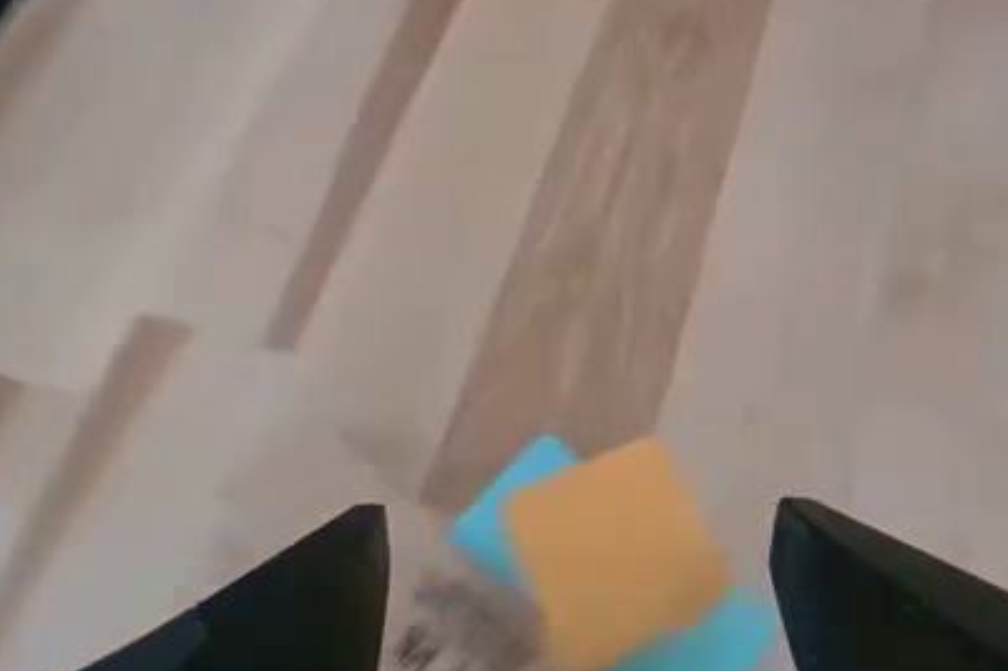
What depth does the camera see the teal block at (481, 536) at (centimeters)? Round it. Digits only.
17
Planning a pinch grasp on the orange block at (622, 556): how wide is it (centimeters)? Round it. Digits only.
3
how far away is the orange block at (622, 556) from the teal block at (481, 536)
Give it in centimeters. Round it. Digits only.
4
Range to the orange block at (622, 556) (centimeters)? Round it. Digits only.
13
